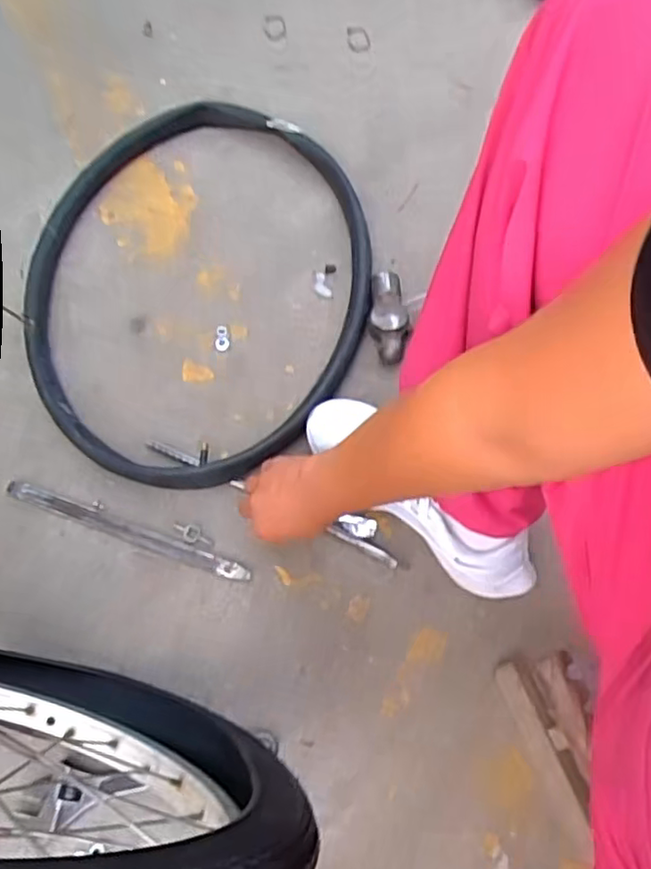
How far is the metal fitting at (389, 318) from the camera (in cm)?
74.1
